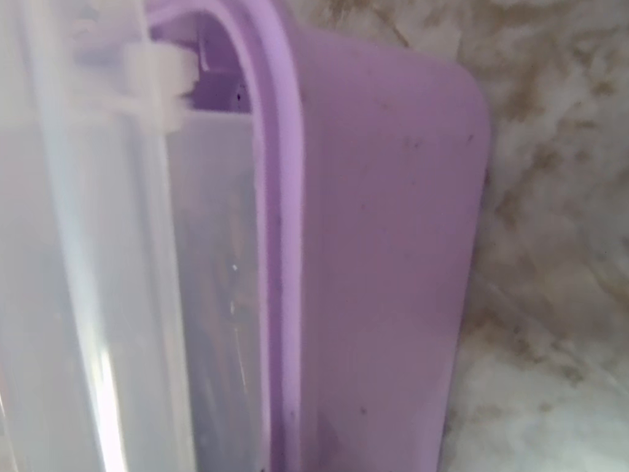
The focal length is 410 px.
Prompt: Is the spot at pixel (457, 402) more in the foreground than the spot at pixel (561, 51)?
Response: No

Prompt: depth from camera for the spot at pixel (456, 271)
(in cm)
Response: 11.1cm

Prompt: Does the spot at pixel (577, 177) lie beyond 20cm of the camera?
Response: No

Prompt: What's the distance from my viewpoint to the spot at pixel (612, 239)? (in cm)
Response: 9.0cm

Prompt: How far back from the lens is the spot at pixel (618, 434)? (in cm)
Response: 9.3cm

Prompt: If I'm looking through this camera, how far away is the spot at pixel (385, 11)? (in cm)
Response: 13.3cm

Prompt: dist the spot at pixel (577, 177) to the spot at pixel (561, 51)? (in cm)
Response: 2.7cm

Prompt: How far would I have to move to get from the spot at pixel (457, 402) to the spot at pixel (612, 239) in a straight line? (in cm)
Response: 6.6cm

